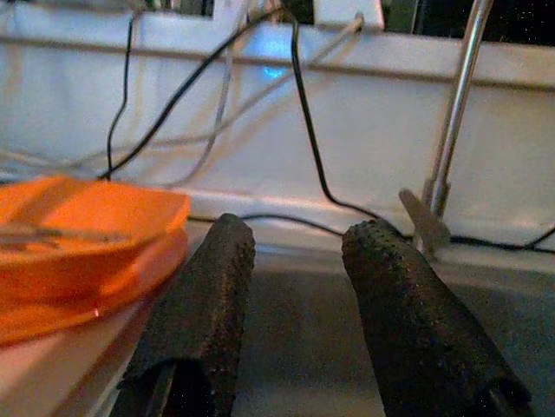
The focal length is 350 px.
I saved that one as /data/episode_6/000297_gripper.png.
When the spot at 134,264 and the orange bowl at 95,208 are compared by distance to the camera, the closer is the spot at 134,264.
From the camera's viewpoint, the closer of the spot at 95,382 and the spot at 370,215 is the spot at 95,382.
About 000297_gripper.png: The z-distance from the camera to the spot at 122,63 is 0.420 m.
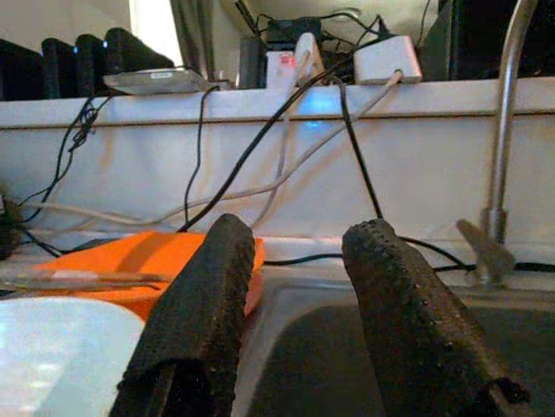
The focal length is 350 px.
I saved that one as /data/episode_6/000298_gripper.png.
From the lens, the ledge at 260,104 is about 0.454 m away.
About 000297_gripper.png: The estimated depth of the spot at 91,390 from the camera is 0.190 m.
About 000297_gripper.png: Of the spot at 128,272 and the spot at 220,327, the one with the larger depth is the spot at 128,272.
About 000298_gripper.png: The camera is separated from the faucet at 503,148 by 0.383 m.
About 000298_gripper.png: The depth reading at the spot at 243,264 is 0.086 m.
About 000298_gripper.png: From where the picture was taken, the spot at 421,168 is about 0.449 m away.
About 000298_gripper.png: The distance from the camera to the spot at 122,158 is 0.528 m.
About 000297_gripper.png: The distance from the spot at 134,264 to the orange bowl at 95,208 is 0.121 m.
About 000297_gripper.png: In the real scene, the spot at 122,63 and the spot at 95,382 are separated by 0.365 m, point to point.
